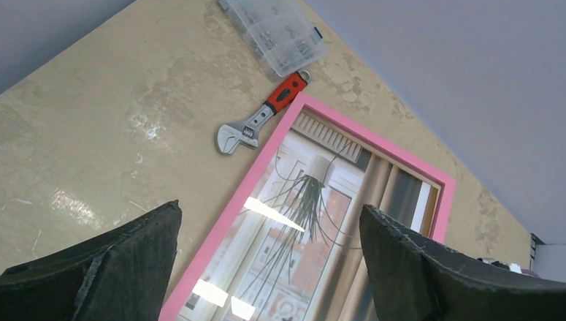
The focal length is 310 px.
[INFO] distance from camera to the surface at (239, 131): 20.0 inches
[INFO] distance from camera to the surface at (285, 302): 18.6 inches
[INFO] distance from camera to the surface at (341, 172): 23.2 inches
[INFO] distance from camera to the surface at (538, 56): 22.0 inches
